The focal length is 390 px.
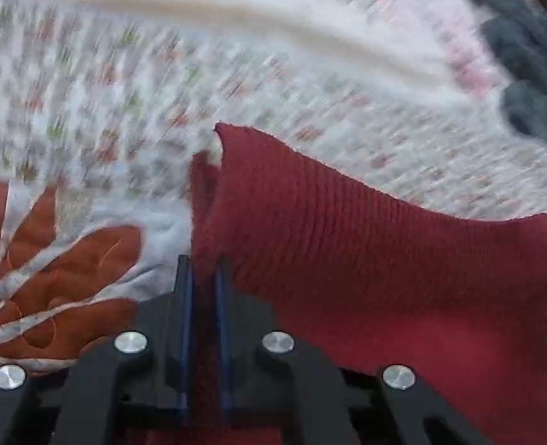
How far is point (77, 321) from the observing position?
0.166 metres

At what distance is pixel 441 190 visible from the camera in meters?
0.402

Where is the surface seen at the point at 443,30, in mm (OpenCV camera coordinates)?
(333, -338, 616)

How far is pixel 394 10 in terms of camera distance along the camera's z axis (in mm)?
537

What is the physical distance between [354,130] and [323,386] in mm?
314

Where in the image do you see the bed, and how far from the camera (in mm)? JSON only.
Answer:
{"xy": [9, 23], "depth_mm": 195}

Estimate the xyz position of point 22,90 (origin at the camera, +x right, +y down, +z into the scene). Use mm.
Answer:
(-148, -77, 188)

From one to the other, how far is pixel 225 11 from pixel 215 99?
114 mm

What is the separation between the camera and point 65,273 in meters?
0.172

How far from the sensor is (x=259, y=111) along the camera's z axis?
288 millimetres

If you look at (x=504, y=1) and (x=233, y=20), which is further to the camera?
(x=504, y=1)

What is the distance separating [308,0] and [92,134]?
1.081ft

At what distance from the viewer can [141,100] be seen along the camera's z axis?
9.27 inches

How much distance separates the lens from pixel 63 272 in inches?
6.74

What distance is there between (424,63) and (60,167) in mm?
506

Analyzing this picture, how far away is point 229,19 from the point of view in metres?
0.316

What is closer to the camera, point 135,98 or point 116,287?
point 116,287

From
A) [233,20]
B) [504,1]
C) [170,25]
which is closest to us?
[170,25]
